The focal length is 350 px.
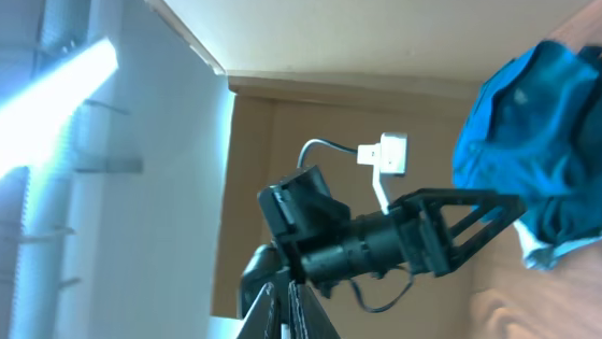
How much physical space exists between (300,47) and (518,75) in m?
0.537

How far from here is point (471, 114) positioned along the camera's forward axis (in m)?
0.575

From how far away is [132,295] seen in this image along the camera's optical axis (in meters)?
2.923

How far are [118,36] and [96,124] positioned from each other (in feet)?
2.619

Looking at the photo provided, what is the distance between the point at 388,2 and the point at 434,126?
1.539ft

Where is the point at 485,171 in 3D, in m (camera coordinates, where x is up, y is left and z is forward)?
(-0.003, -0.293, 0.559)

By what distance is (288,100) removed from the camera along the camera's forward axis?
109.4 cm

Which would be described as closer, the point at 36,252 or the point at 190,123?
the point at 36,252

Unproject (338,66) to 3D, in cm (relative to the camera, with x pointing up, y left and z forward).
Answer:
(29.4, -10.5, 99.5)

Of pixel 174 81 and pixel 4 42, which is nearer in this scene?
pixel 4 42

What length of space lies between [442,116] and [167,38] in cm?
267.1

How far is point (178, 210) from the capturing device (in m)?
2.934

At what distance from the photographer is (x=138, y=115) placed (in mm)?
2944

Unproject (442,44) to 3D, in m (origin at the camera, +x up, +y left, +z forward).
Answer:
(0.287, -0.325, 0.808)

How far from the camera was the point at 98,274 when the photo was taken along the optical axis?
2.926 m

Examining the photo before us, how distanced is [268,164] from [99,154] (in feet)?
7.395

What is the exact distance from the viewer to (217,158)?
2.939 metres

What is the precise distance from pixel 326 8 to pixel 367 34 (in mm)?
140

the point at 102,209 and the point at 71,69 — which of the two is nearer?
the point at 71,69

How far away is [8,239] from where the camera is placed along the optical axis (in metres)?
2.258

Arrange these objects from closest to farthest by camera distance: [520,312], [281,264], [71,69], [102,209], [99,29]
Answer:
[281,264] < [520,312] < [71,69] < [99,29] < [102,209]

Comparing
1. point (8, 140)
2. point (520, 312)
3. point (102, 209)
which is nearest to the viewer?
point (520, 312)

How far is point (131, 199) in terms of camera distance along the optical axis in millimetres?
2935
